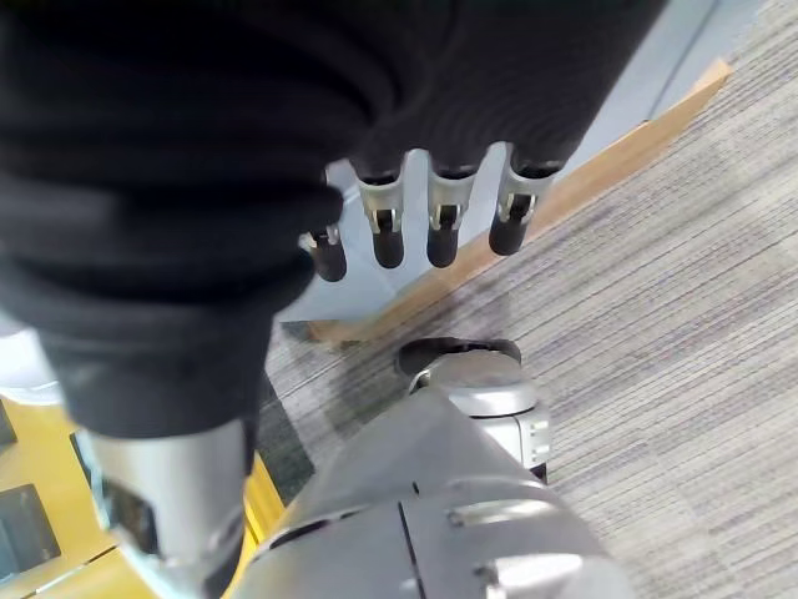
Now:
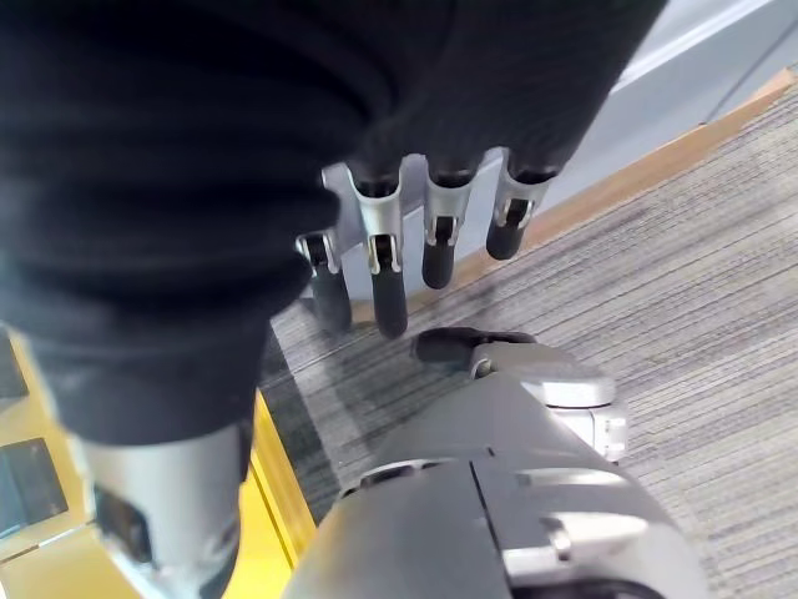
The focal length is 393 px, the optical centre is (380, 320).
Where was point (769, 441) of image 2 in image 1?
[760, 427]
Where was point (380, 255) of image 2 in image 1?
moved
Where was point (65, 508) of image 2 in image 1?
[58, 553]
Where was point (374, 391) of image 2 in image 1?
[362, 409]
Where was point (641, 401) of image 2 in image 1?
[627, 397]
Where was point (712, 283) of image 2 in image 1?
[685, 274]
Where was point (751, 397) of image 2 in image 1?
[736, 385]
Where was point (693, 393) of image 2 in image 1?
[678, 385]
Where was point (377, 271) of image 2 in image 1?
moved
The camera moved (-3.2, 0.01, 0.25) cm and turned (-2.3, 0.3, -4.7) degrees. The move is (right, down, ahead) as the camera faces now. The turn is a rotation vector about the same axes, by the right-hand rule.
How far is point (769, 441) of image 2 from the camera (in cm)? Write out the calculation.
Same point in image 1: (760, 427)
Lens distortion: small
Corrected for the turn = (760, 427) rotated by (2.3, -0.3, 4.7) degrees = (742, 440)
Parallax in x = 742 − 769 = -27 px
Pixels from centre = 742 − 380 = 362 px
Depth = (focal length × move right − pixels from centre × move ahead) ÷ parallax = (393 × (-3.2) − 362 × 0.25) ÷ (-27) = (-1257.6 − 90.5) ÷ (-27) = -1348.1 ÷ (-27) = 49.9 cm
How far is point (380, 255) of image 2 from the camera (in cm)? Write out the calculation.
Same point in image 1: it moved, so can't triangulate
Estimated depth ≈ 17.5 cm
